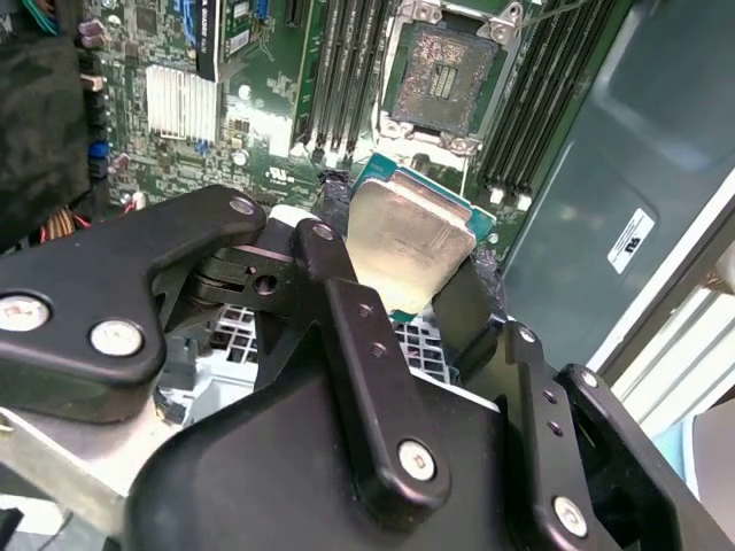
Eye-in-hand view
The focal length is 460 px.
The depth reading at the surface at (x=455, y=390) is 91 mm.
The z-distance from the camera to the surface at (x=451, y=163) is 304 mm.
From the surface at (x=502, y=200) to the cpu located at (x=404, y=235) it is 199 mm.
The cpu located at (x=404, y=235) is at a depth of 142 mm.
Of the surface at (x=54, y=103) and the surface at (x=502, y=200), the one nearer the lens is the surface at (x=54, y=103).
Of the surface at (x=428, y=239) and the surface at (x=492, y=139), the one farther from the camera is the surface at (x=492, y=139).
